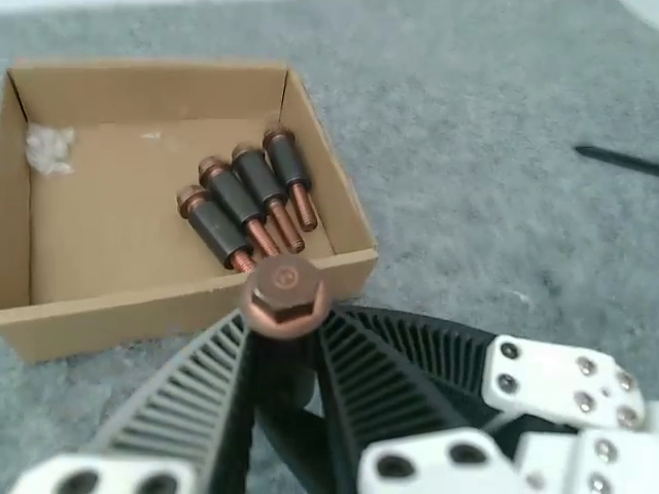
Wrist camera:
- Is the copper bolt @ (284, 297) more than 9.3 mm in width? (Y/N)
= Y
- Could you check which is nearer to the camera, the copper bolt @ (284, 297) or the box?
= copper bolt
